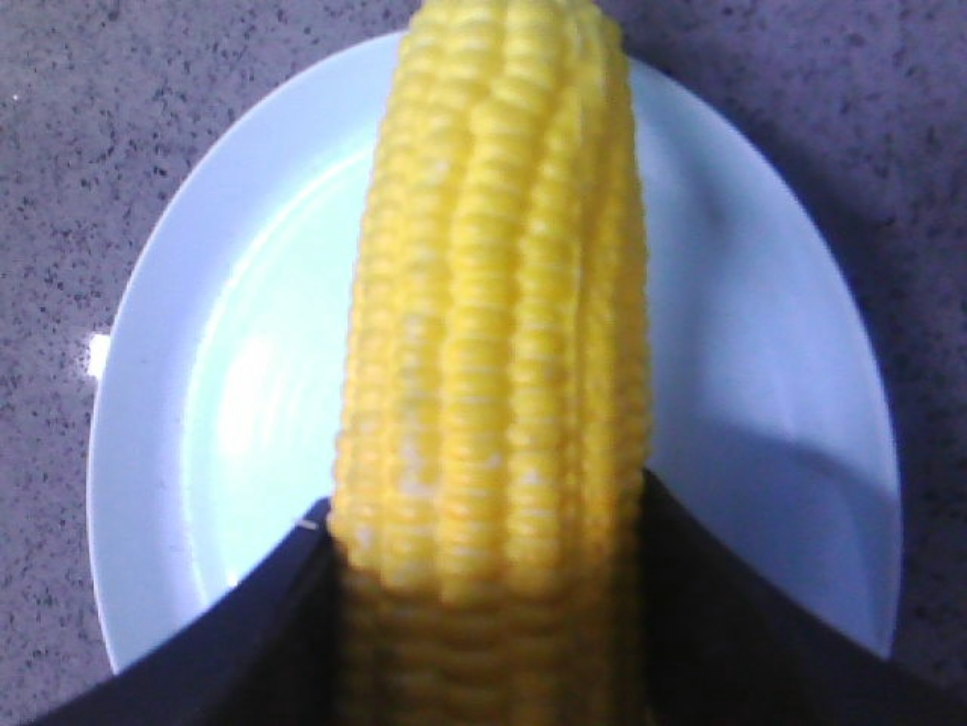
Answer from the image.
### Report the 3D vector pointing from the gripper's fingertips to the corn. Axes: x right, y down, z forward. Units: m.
(-0.001, -0.019, -0.027)

